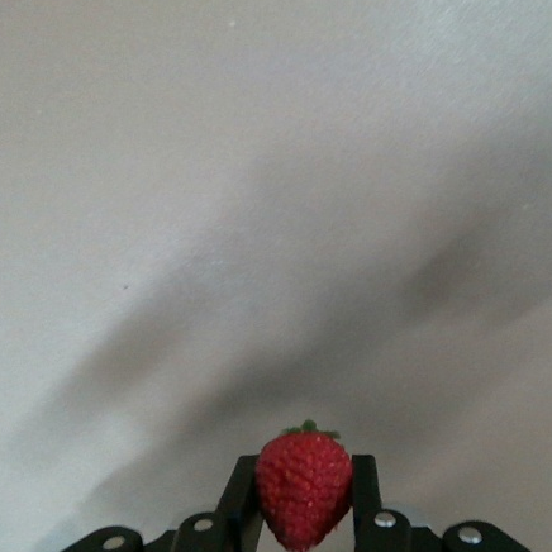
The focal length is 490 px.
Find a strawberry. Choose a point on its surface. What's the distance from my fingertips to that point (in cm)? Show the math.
Where the fingertips would meet: at (306, 480), depth ~ 16.4 cm
Strawberry: at (303, 471), depth ~ 14.1 cm
Forward = object depth - fingertip depth = 14.1 - 16.4 = -2.3 cm
Right of the fingertips ~ 0.1 cm
Down from the fingertips ~ -1.1 cm
Total distance = sqrt(forward**2 + right**2 + down**2) = sqrt((-2.3)**2 + 0.1**2 + (-1.1)**2) = 2.6 cm
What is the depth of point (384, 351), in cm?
23.6
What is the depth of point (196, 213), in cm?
22.3
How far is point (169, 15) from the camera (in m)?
0.193
